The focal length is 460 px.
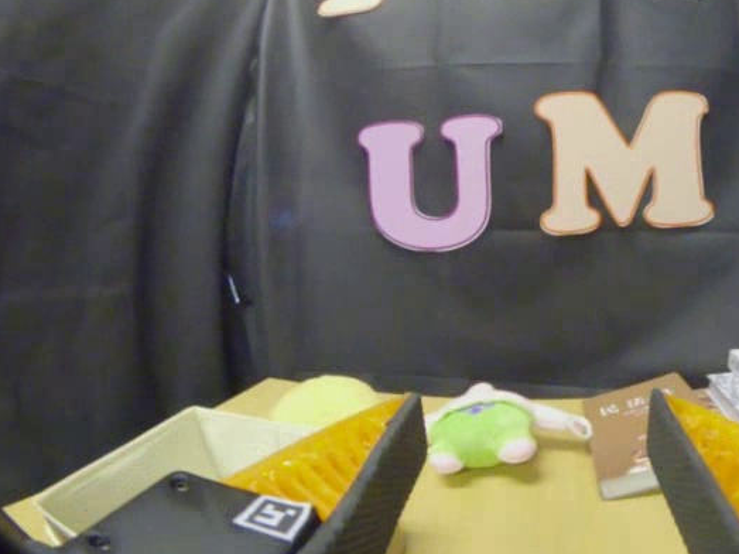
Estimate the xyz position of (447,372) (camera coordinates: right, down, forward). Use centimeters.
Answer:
(16.7, 25.3, 104.6)

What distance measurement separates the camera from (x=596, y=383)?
0.909 meters

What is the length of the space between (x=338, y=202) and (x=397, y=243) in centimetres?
18.2

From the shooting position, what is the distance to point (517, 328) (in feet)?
3.155

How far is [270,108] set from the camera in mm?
1098

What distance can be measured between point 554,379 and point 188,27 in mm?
1279

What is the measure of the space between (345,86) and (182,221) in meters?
0.535

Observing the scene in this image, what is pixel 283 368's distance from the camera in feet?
3.955

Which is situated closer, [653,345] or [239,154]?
[653,345]

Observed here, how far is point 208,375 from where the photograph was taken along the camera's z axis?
1.151m

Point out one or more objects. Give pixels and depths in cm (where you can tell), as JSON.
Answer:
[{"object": "pale box", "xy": [122, 462]}, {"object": "green toy", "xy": [481, 435], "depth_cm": 52.4}]

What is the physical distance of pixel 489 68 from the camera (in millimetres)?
896

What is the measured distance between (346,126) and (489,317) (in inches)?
23.75

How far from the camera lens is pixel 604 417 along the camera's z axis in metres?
0.590

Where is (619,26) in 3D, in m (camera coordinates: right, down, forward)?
(0.501, -0.636, 0.761)

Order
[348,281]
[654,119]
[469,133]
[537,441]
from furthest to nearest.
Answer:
1. [348,281]
2. [469,133]
3. [654,119]
4. [537,441]

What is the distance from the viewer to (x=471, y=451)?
520 mm

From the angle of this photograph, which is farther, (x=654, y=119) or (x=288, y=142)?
(x=288, y=142)
